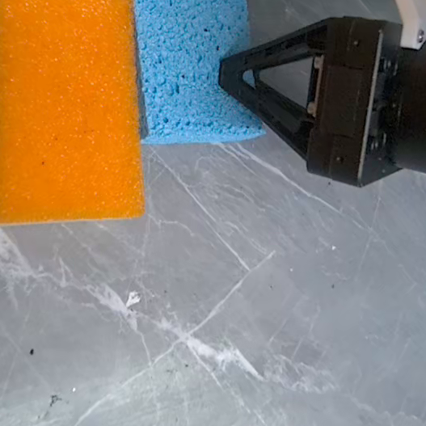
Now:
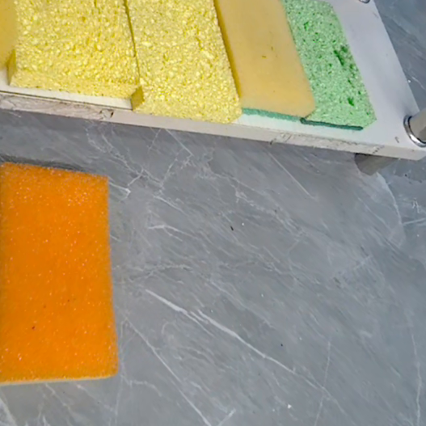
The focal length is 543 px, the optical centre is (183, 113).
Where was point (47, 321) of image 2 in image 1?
[59, 155]
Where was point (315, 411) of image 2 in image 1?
[361, 254]
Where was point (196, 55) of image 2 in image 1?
out of view
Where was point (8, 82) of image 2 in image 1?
out of view
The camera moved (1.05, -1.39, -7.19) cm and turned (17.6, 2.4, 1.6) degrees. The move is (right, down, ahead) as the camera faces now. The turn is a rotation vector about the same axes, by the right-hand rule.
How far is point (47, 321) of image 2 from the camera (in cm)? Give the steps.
Match in image 1: (59, 155)
Lens distortion: small, but non-square pixels can throw off triangulation
Depth ≈ 29.8 cm
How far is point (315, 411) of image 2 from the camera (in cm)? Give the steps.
Match in image 1: (361, 254)
Lens distortion: small, but non-square pixels can throw off triangulation
Depth ≈ 38.1 cm
